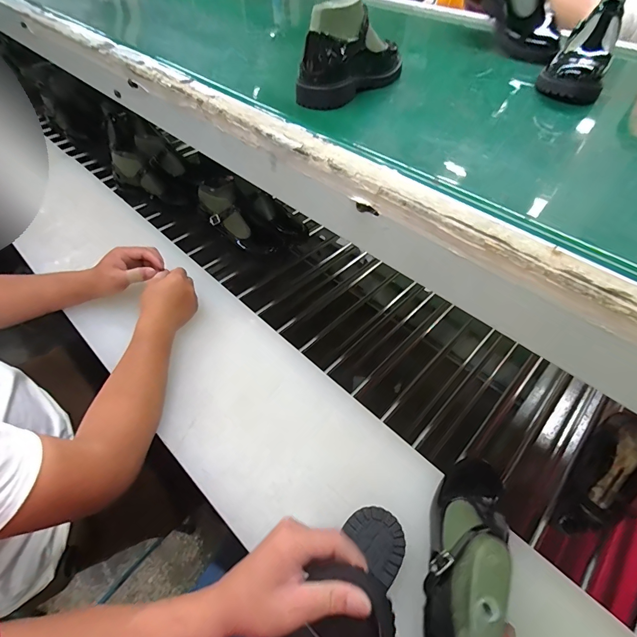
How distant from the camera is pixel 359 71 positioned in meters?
0.532

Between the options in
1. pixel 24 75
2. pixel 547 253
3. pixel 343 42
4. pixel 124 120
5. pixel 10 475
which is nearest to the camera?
pixel 547 253

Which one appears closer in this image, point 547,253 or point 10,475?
point 547,253

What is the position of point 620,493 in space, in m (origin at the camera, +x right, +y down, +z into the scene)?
(0.407, 0.235, 0.496)

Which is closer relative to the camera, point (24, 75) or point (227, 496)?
point (227, 496)

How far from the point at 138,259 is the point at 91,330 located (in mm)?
163

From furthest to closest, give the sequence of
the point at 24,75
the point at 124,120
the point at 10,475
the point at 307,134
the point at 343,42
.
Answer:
1. the point at 24,75
2. the point at 124,120
3. the point at 343,42
4. the point at 307,134
5. the point at 10,475

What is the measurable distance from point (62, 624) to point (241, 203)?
0.725m

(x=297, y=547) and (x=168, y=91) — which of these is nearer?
(x=297, y=547)

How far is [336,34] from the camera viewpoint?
18.84 inches

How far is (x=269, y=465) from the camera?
49.8 cm

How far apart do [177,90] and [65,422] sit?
0.560 meters

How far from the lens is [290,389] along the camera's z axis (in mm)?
574

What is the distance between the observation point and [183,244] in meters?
0.890

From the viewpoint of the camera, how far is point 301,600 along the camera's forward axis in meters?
0.307

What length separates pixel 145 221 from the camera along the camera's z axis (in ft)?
3.078

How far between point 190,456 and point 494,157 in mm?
532

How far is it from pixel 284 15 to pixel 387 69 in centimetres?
90.4

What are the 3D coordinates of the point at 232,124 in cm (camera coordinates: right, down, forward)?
(-10.9, -24.7, 46.9)

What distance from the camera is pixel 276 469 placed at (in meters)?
0.495

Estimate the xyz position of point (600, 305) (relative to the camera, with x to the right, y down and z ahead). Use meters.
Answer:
(0.208, -0.010, 0.272)

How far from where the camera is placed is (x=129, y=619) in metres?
0.338

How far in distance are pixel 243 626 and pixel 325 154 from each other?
45.5 centimetres
